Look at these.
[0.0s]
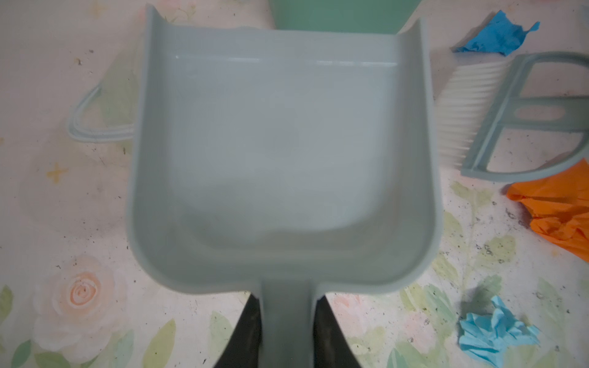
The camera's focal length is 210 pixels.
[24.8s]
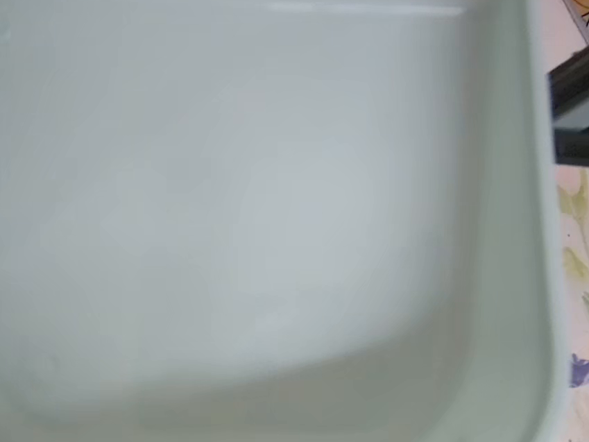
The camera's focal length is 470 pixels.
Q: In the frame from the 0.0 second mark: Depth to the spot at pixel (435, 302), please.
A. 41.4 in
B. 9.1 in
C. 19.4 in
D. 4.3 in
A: B
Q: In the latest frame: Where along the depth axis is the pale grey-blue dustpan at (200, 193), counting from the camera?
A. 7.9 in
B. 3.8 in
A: B
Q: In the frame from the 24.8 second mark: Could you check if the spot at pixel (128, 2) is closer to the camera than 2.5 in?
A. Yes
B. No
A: B
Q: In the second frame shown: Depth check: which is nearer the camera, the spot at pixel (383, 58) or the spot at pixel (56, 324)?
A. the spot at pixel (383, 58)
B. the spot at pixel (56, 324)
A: B
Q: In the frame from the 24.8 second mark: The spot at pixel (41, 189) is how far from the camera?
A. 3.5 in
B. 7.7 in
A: A
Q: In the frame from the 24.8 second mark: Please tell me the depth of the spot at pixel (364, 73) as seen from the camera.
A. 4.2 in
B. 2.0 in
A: A
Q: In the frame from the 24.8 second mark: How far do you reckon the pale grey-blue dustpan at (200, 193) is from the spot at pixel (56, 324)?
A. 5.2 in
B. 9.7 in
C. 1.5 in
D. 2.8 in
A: C
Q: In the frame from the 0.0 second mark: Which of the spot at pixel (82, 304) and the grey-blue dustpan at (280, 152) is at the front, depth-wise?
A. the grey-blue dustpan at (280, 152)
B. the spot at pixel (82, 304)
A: A
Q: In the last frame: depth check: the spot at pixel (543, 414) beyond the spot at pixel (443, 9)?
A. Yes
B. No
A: B
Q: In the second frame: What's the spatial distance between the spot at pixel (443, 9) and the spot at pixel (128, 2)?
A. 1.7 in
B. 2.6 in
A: B
